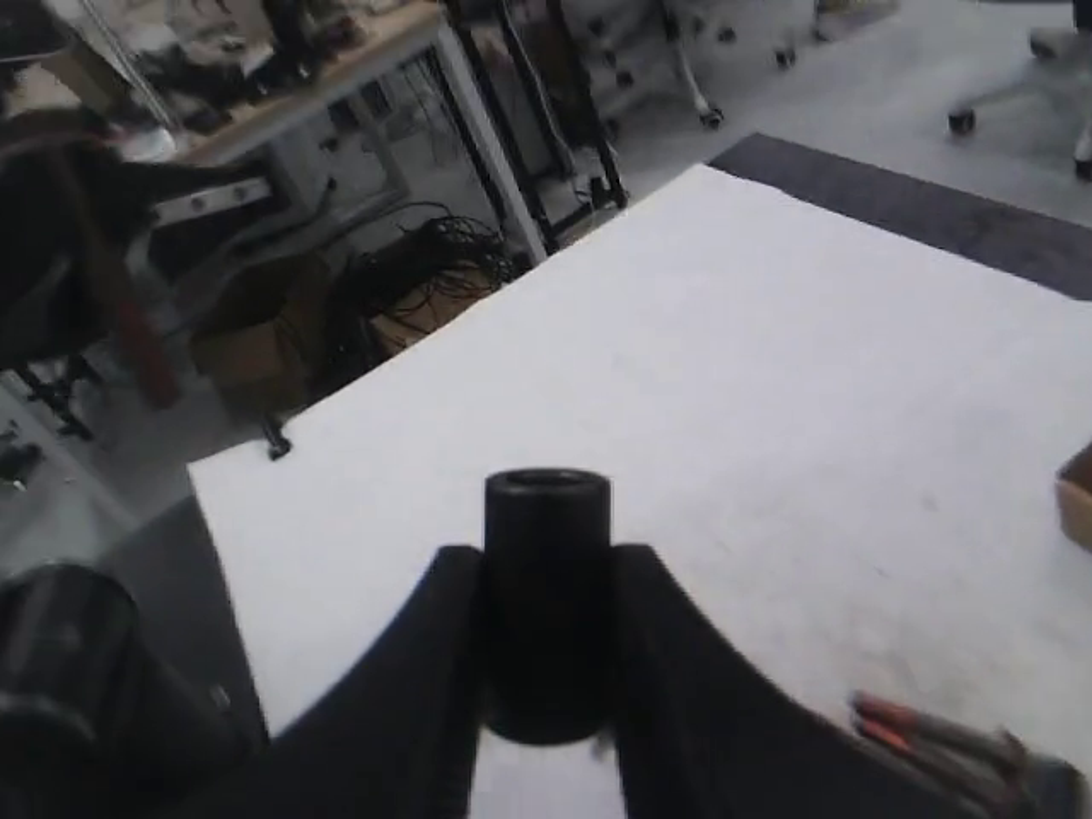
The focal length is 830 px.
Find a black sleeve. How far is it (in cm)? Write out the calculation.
Location: (546, 565)
Edges: (546, 468), (546, 744)
Span in pixels = 744 - 468 = 276 px
True span ≈ 3.5 cm
Depth = focal length * true span / span in pixels = 830 * 3.5 / 276 = 10.5 cm
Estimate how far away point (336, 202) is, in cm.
310.0
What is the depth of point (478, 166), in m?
2.543
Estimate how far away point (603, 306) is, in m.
0.771
